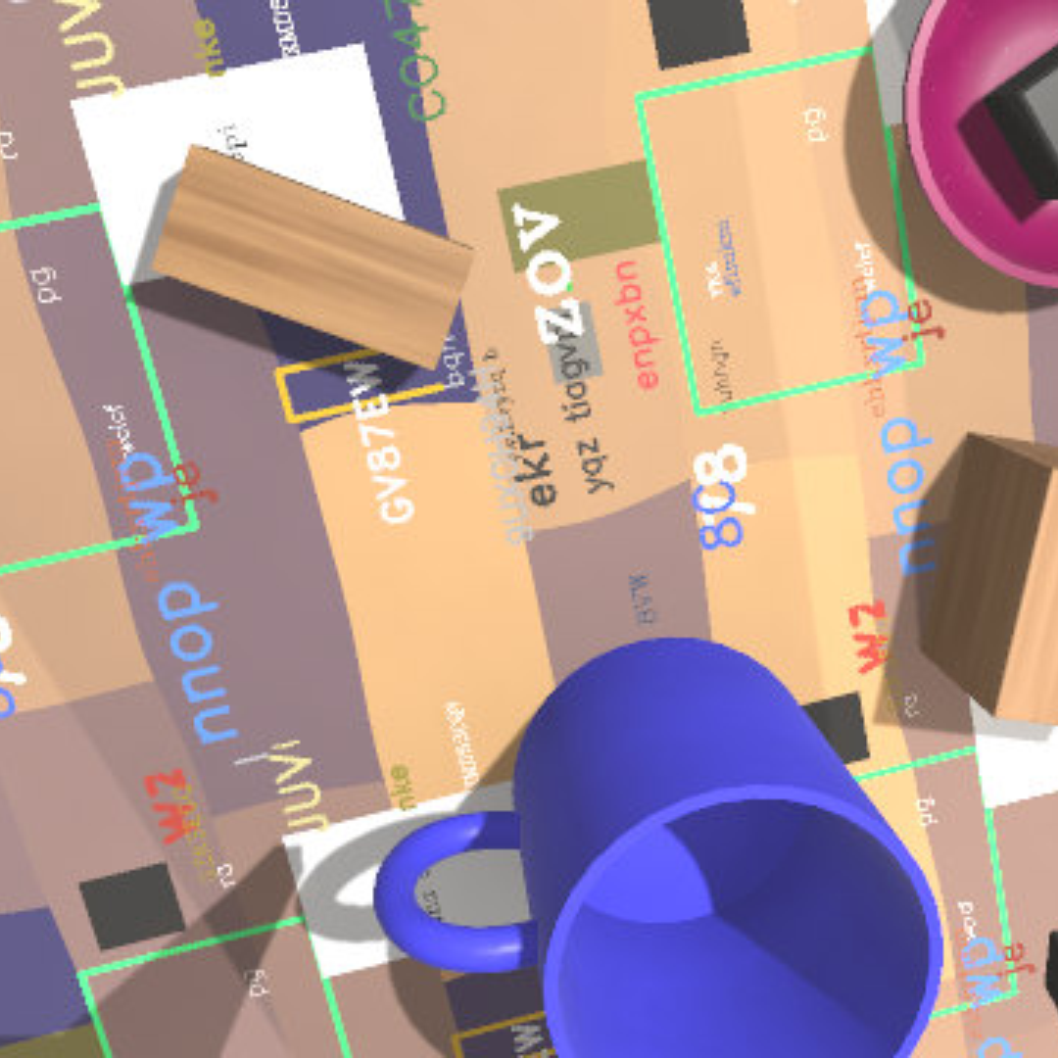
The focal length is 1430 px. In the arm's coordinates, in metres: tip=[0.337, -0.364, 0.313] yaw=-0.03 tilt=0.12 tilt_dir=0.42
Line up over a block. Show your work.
Block: at (312, 257)
Where the gripper would land: (430, 456)
Gap right in the image ~ -0.027 m
Gap up in the image ~ 0.052 m
Image right, in the arm's axes = (cos(yaw), sin(yaw)) = (cos(-0.03), sin(-0.03)) = (1.000, -0.030)
Image up, in the arm's axes = (-sin(yaw), cos(yaw)) = (0.030, 1.000)
Move = gap right * image right + gap up * image up = -0.027 * (1.000, -0.030) + 0.052 * (0.030, 1.000) = (-0.025, 0.053) m
Goal = tip + move = (0.337, -0.364) + (-0.025, 0.053) = (0.312, -0.311) m
Length of the move = sqrt((-0.025)**2 + 0.053**2) = 0.059 m
Already lined up (within 0.02 m)? 0.059 >= 0.02, so no
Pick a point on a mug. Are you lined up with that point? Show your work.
Mug: at (706, 889)
Where the gripper would land: (430, 456)
Gap right in the image ~ 0.077 m
Gap up in the image ~ -0.126 m
Image right, in the arm's axes = (cos(yaw), sin(yaw)) = (cos(-0.03), sin(-0.03)) = (1.000, -0.030)
Image up, in the arm's axes = (-sin(yaw), cos(yaw)) = (0.030, 1.000)
Move = gap right * image right + gap up * image up = 0.077 * (1.000, -0.030) + (-0.126) * (0.030, 1.000) = (0.073, -0.128) m
Goal = tip + move = (0.337, -0.364) + (0.073, -0.128) = (0.410, -0.492) m
Length of the move = sqrt(0.073**2 + (-0.128)**2) = 0.147 m
Lined up (within 0.02 m)? 0.147 >= 0.02, so no
